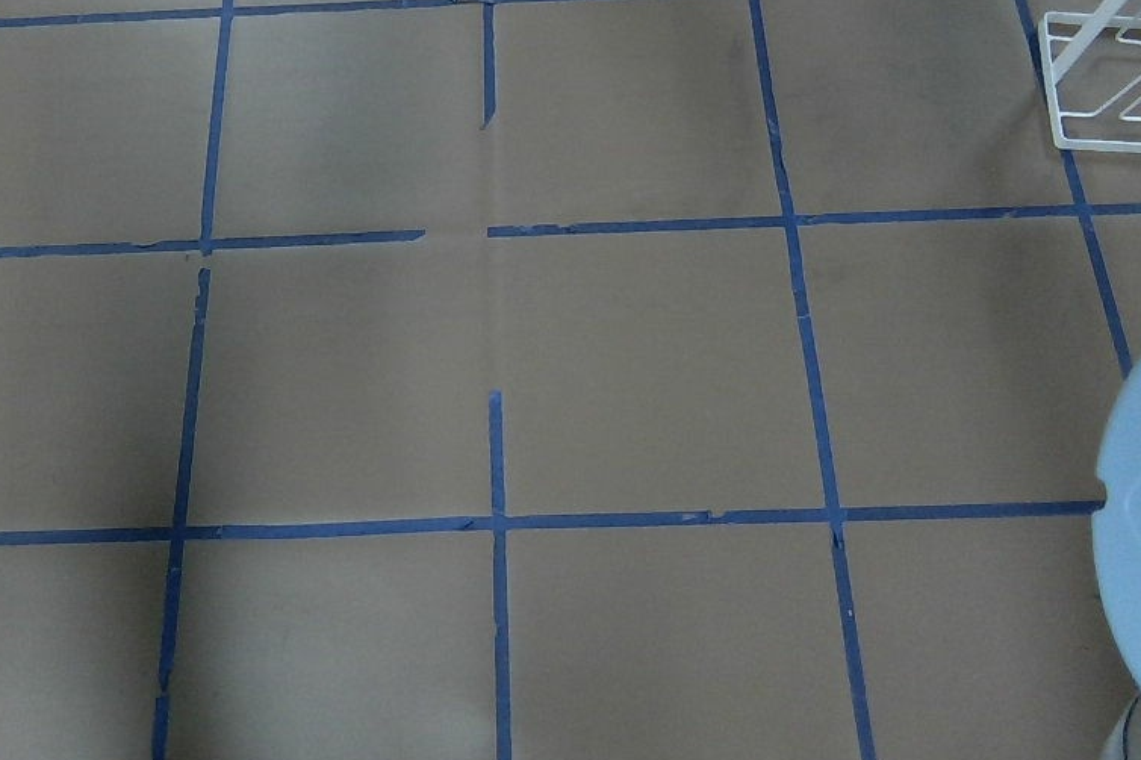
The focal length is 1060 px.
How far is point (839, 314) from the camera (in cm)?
83.6
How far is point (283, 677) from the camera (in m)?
0.748
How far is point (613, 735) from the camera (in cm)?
71.8
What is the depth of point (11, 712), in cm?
74.7
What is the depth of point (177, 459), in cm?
81.9
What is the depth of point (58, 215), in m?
0.912
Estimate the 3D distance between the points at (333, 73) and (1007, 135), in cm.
58.6
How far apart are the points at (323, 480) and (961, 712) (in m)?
0.474
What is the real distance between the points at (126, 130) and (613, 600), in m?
0.576
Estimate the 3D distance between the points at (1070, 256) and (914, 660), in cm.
34.5
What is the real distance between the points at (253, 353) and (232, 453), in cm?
8.1
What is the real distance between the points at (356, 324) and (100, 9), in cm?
41.0
